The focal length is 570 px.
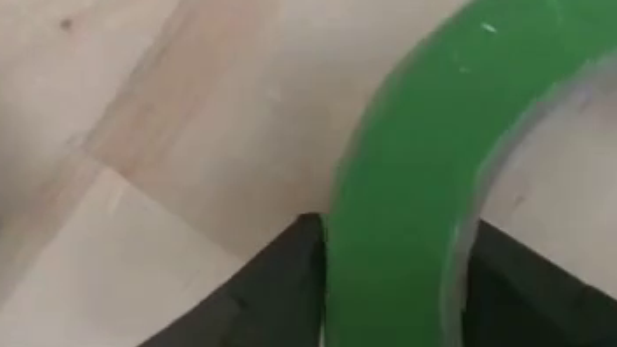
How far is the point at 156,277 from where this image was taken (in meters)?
0.113

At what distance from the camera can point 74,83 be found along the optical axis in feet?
0.357

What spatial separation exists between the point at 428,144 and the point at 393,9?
0.034 m

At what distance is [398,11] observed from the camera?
104 mm

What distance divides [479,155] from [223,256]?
5.4 centimetres

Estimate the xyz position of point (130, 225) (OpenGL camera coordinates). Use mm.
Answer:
(-34, -10, -112)

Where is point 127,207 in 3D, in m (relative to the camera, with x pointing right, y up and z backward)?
(-0.034, -0.006, -0.111)

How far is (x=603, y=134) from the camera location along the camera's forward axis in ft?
0.348

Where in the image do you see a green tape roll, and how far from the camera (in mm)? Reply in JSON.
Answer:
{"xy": [603, 137], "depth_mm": 106}

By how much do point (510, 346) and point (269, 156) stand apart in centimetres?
5.4

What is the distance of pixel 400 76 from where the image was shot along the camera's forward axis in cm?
8.4

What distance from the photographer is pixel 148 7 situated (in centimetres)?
10.6

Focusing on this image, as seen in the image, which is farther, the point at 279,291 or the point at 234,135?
the point at 234,135

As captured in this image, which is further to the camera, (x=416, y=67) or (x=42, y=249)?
(x=42, y=249)

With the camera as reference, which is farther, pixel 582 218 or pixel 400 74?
pixel 582 218

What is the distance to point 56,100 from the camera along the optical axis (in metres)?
0.109

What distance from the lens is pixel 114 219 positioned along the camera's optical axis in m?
0.112
